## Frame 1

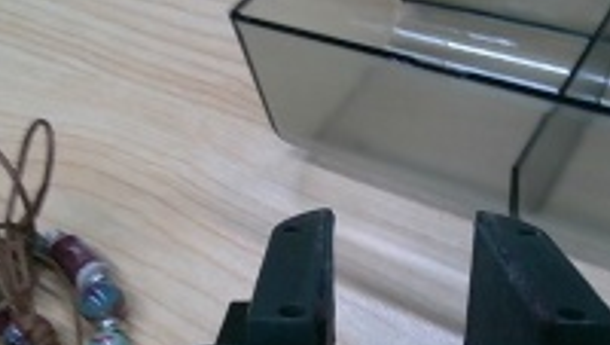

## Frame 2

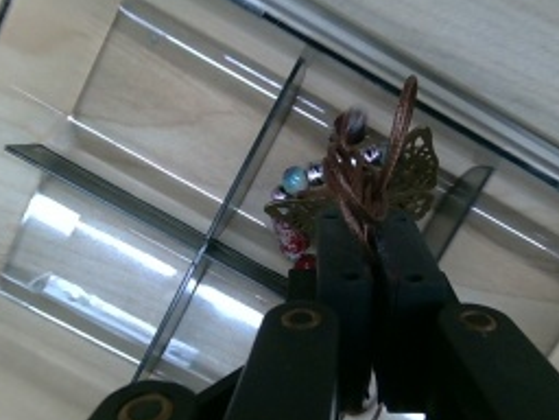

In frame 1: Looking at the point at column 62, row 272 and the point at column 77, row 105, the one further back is the point at column 77, row 105.
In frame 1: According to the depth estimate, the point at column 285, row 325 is 2.8 in from the camera.
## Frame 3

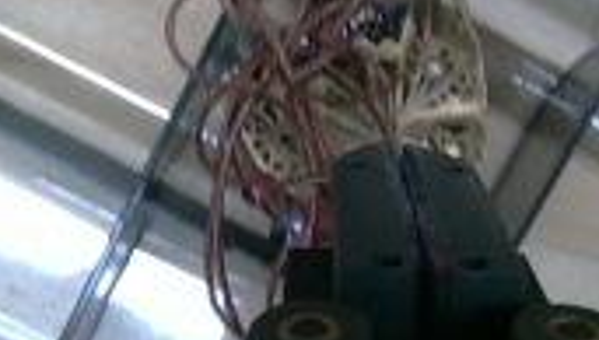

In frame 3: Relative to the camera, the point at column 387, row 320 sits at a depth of 3.1 in.
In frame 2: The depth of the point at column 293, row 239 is 5.7 in.
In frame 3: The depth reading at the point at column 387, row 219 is 3.5 in.
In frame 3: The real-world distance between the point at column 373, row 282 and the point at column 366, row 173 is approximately 1.0 in.
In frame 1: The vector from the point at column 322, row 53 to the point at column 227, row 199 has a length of 2.1 in.
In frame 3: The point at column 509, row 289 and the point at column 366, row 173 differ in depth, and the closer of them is the point at column 509, row 289.
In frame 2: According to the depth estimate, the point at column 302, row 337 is 2.7 in from the camera.
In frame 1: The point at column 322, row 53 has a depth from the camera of 5.1 in.
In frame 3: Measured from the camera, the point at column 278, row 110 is 5.2 in away.
